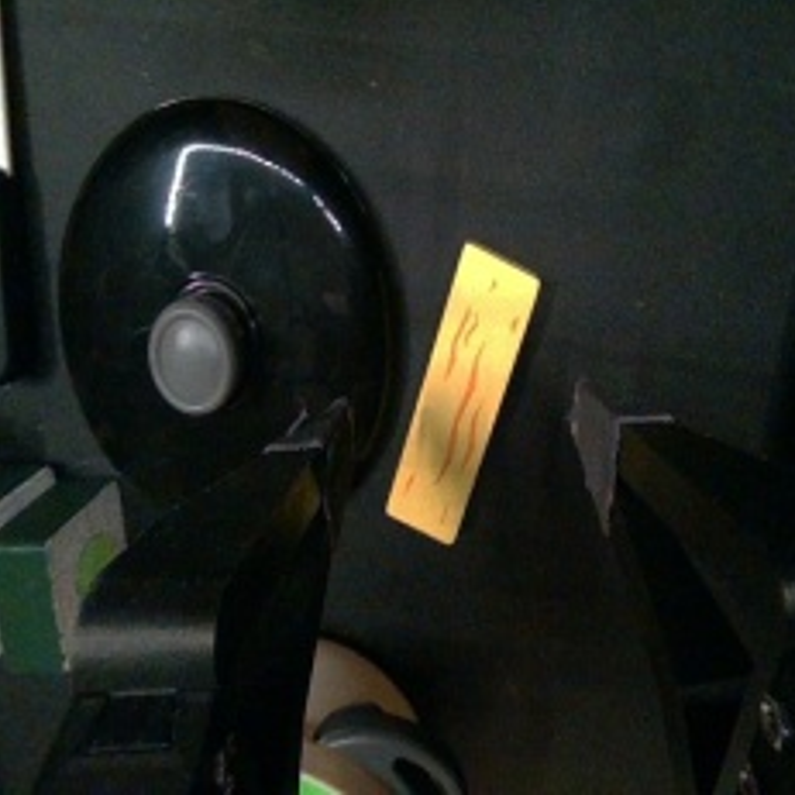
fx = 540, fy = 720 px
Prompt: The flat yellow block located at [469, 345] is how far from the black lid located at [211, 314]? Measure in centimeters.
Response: 7.8 cm

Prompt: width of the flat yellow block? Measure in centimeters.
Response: 2.5 cm

